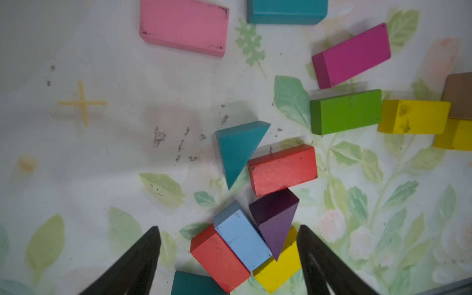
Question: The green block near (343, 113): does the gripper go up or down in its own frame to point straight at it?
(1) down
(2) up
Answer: (2) up

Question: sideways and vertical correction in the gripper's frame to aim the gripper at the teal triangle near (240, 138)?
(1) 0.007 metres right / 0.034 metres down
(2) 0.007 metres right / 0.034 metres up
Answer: (2) 0.007 metres right / 0.034 metres up

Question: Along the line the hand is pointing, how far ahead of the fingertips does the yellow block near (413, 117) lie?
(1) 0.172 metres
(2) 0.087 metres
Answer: (2) 0.087 metres

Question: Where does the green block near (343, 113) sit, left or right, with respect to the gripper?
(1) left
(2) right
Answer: (2) right

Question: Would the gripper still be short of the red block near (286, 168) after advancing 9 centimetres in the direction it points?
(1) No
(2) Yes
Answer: (1) No

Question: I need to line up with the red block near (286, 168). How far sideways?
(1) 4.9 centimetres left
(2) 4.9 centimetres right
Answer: (2) 4.9 centimetres right

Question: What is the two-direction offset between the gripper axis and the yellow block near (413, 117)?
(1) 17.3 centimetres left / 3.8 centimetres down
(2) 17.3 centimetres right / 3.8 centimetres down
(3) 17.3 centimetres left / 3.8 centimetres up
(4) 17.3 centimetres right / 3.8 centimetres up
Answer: (4) 17.3 centimetres right / 3.8 centimetres up

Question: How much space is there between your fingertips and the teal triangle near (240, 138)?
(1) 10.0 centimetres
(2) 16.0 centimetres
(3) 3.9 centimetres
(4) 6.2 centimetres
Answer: (4) 6.2 centimetres

